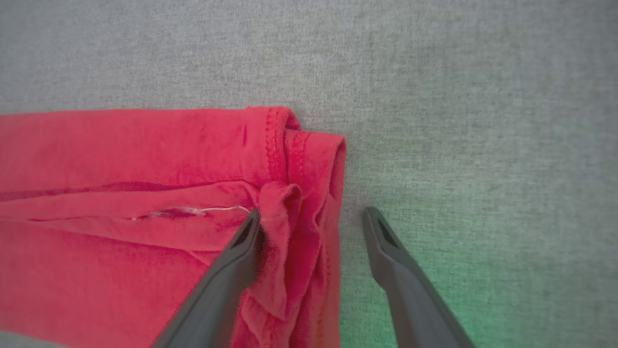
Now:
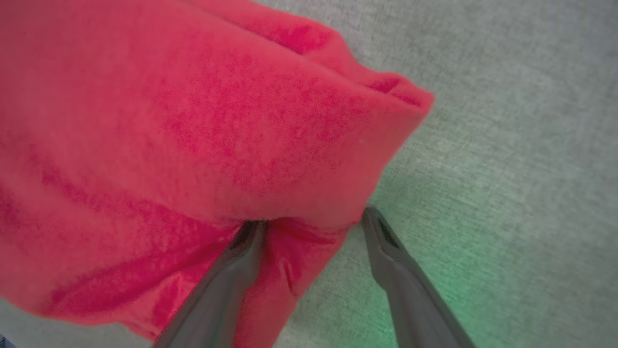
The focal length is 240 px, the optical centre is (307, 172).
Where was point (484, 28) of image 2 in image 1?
[264, 44]
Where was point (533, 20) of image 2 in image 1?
[296, 23]
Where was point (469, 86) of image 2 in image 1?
[265, 86]
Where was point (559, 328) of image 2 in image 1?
[430, 253]
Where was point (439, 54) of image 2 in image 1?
[238, 74]
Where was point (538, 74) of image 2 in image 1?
[311, 56]
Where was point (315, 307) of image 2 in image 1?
hidden
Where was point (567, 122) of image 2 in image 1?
[346, 78]
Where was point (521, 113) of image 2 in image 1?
[308, 87]
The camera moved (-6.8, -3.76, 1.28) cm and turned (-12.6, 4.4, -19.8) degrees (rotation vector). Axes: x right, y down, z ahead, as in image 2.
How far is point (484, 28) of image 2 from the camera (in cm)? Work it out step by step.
Same point in image 1: (264, 44)
Lens distortion: small
Corrected for the turn = (264, 44) rotated by (12.6, -4.4, 19.8) degrees = (301, -48)
Disparity in x = 301 − 484 = -183 px
Pixels from centre = 301 − 307 = -6 px
Depth = (focal length × move right − pixels from centre × move ahead) ÷ disparity = (240 × (-6.8) − (-6) × 1.28) ÷ (-183) = (-1632 − (-7.68)) ÷ (-183) = -1624.32 ÷ (-183) = 8.9 cm
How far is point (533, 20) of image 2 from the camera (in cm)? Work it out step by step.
Same point in image 1: (296, 23)
Lens distortion: too large to triangulate
Estimated depth ≈ 8.4 cm
